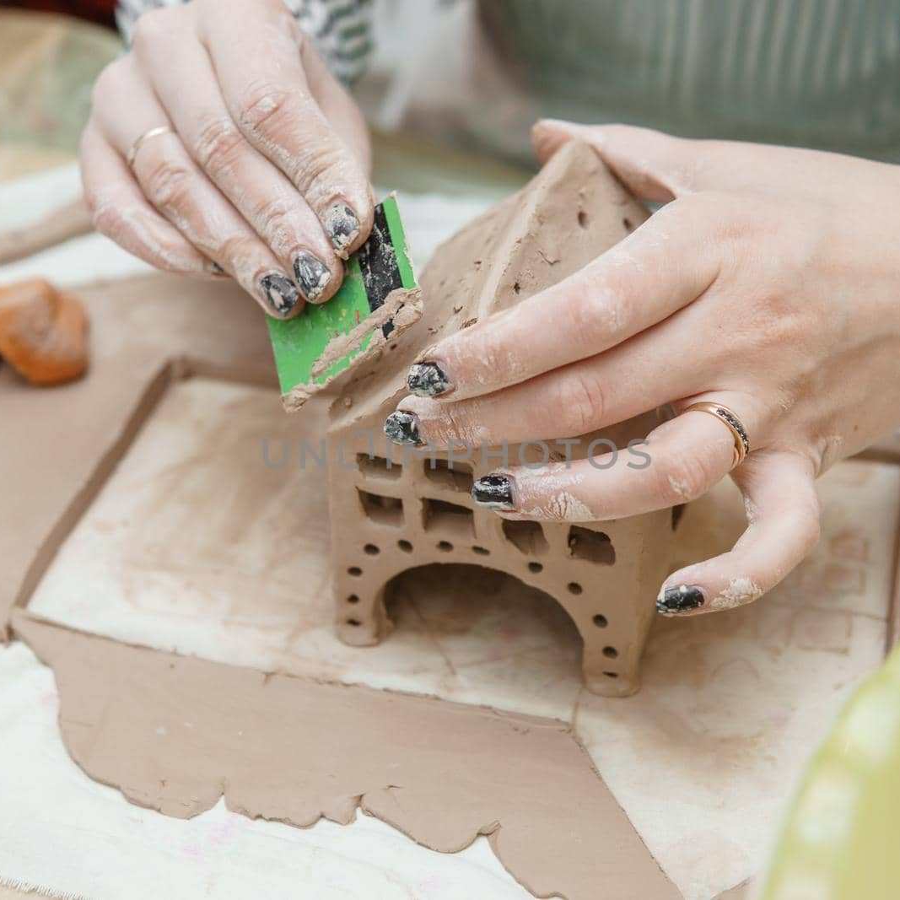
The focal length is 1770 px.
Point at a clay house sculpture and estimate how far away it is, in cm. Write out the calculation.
Position in the image: (438, 483)
Edge pixels: (559, 151), (588, 686)
Span in pixels = sqrt((588 - 559)^2 + (686 - 151)^2) = 536 px
Physical span: about 13.2 cm
Depth = focal length * physical span / span in pixels = 1770 * 13.2 / 536 = 43.6 cm
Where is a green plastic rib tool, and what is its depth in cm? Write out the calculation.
Position in the image: (345, 305)
Edge pixels: (282, 393), (401, 220)
Span in pixels = sqrt((401 - 282)^2 + (393 - 220)^2) = 210 px
Physical span: about 5.0 cm
Depth = focal length * physical span / span in pixels = 1770 * 5.0 / 210 = 42.1 cm
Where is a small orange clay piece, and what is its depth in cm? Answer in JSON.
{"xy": [35, 330], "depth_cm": 52.7}
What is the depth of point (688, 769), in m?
0.438
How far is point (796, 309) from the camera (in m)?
0.408
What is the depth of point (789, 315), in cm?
40.8
